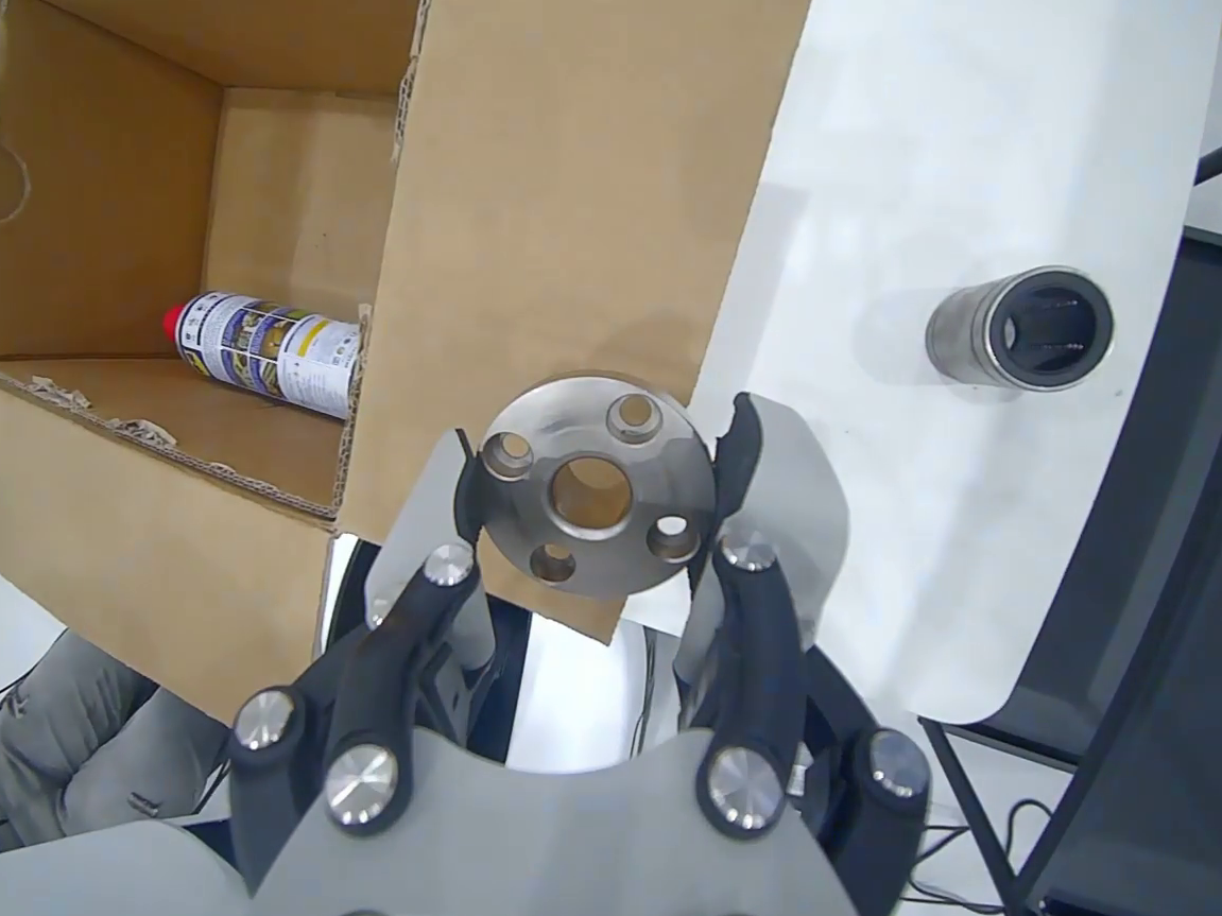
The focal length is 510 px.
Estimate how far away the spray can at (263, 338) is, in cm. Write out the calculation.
True size ≈ 6.0 cm
Edges: (250, 392), (273, 304)
Apparent size = √((273 - 250)² + (392 - 304)²) = 91 px
Distance from the camera = focal length × true size / apparent size = 510 × 6.0 / 91 = 33.6 cm
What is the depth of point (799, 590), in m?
0.077
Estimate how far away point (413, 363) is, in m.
0.187
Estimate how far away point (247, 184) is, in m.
0.381
